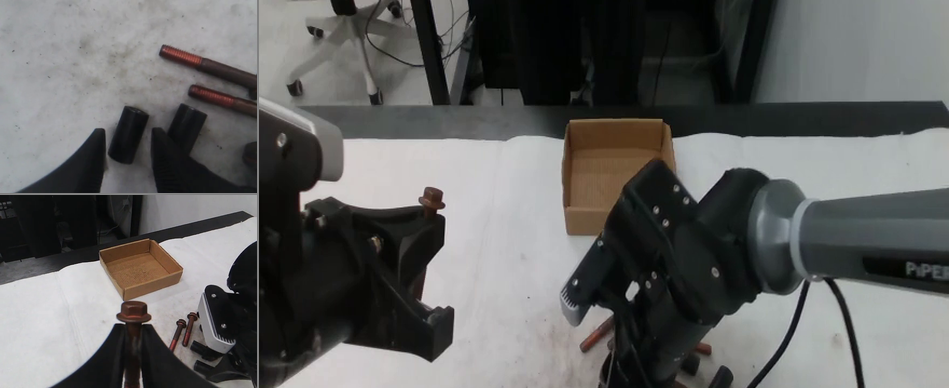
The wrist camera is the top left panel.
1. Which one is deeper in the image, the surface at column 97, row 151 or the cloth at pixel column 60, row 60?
The cloth at pixel column 60, row 60.
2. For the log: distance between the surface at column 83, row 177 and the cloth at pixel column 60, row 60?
9.5 centimetres.
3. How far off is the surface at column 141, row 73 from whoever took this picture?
13.8 centimetres.
